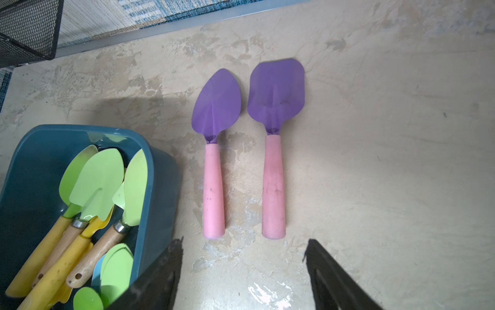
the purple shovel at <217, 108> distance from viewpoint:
9 inches
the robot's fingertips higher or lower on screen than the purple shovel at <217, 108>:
Lower
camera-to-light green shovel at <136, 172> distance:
9 inches
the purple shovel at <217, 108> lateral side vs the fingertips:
Left
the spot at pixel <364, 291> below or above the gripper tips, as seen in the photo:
Below
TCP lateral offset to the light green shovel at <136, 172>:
Left 6 inches
